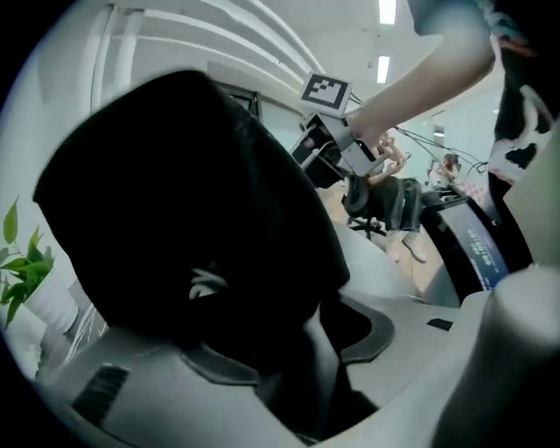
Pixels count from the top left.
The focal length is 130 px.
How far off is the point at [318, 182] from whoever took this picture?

23 centimetres

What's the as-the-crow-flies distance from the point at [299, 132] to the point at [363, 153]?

294 centimetres

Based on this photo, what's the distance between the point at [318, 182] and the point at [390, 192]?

79 centimetres

